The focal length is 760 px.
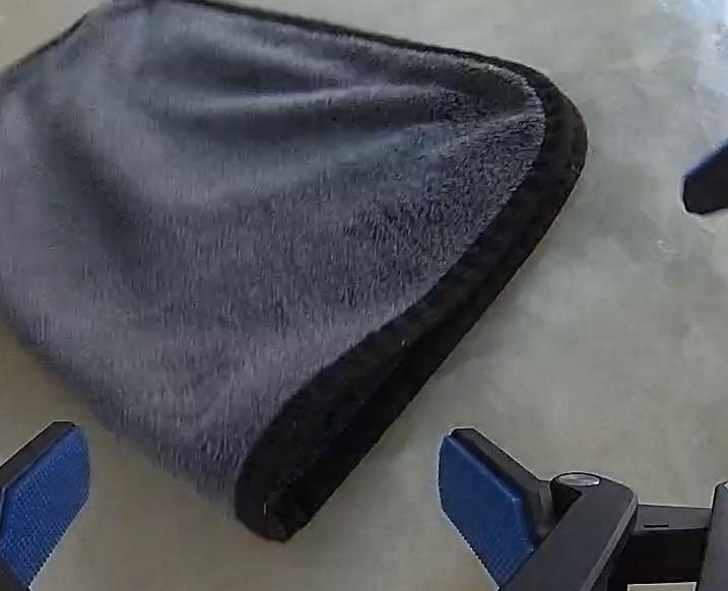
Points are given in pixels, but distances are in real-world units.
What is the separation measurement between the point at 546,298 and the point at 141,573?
126 millimetres

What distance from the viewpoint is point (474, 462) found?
0.394 feet

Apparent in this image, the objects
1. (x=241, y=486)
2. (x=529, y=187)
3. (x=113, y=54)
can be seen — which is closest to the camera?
(x=241, y=486)

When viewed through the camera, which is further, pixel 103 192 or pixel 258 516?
pixel 103 192

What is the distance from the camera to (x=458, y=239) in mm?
201

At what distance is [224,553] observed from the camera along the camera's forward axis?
0.179m

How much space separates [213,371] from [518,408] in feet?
0.247

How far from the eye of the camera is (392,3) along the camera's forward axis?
32.0 centimetres

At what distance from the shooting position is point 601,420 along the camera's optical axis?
6.88 inches

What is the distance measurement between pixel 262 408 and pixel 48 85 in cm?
21.7

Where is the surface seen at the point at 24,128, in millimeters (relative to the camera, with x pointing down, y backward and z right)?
(-69, -292, -139)

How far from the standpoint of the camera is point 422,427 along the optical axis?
186 millimetres

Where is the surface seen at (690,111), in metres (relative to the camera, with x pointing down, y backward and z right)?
(-0.060, -0.238, 0.112)

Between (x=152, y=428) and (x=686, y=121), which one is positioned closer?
(x=152, y=428)

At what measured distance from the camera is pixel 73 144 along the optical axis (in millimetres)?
273

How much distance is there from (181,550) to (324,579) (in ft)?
0.128

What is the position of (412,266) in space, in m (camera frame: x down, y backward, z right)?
(-0.007, -0.198, 0.013)

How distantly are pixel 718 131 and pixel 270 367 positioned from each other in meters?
0.163

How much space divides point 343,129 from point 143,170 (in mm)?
70

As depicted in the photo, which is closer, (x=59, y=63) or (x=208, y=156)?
(x=208, y=156)

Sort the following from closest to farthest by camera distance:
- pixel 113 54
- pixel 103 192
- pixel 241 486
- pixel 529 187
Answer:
pixel 241 486, pixel 529 187, pixel 103 192, pixel 113 54

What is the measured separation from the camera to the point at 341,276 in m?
0.203

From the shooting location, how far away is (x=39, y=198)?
0.853ft
